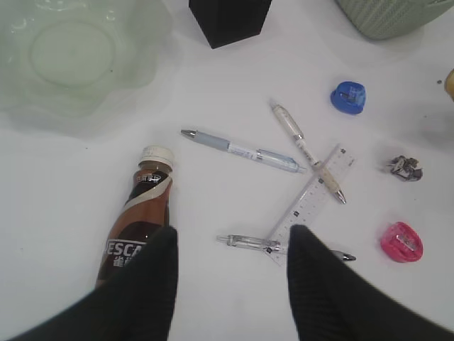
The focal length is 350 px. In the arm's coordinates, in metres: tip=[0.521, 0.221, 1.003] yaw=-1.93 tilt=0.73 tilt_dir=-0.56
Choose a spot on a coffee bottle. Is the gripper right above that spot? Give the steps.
Coffee bottle: pixel (144, 214)
Spot straight below the gripper: (186, 273)
Gap right in the picture ≈ -0.043 m
Gap up in the picture ≈ 0.047 m
Picture right, in the arm's axes = (cos(yaw), sin(yaw)) = (cos(-1.93), sin(-1.93)) = (-0.352, -0.936)
Picture up, in the arm's axes = (-sin(yaw), cos(yaw)) = (0.936, -0.352)
Move = gap right × picture right + gap up × picture up = -0.043 × (-0.352, -0.936) + 0.047 × (0.936, -0.352) = (0.059, 0.024) m
New position = tip + move = (0.521, 0.221) + (0.059, 0.024) = (0.580, 0.245) m
Length of the move = √(0.059² + 0.024²) = 0.064 m
Lined up (within 0.02 m)? 0.064 ≥ 0.02, so no
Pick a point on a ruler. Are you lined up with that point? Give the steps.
Ruler: pixel (314, 195)
Spot straight below the gripper: (186, 273)
Gap right in the picture ≈ 0.136 m
Gap up in the picture ≈ 0.083 m
Picture right, in the arm's axes = (cos(yaw), sin(yaw)) = (cos(-1.93), sin(-1.93)) = (-0.352, -0.936)
Picture up, in the arm's axes = (-sin(yaw), cos(yaw)) = (0.936, -0.352)
Move = gap right × picture right + gap up × picture up = 0.136 × (-0.352, -0.936) + 0.083 × (0.936, -0.352) = (0.030, -0.157) m
New position = tip + move = (0.521, 0.221) + (0.030, -0.157) = (0.551, 0.064) m
Length of the move = √(0.030² + (-0.157)²) = 0.160 m
Lined up (within 0.02 m)? 0.160 ≥ 0.02, so no
